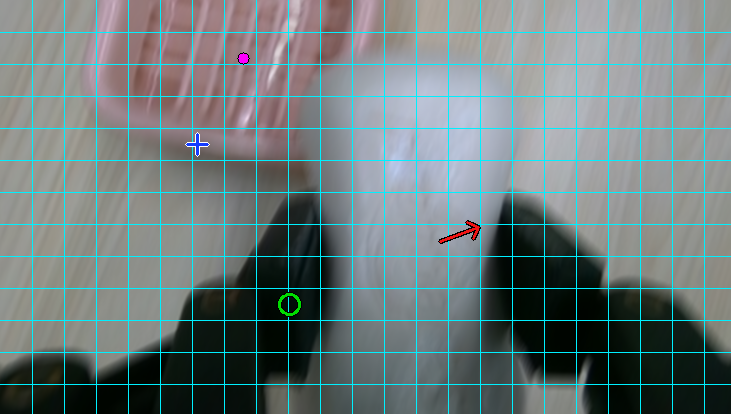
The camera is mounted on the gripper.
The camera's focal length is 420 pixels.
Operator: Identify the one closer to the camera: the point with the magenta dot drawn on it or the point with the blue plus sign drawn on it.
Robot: The point with the blue plus sign drawn on it
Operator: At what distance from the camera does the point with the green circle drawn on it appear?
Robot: ~68 mm
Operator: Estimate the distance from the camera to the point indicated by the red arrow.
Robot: ~75 mm
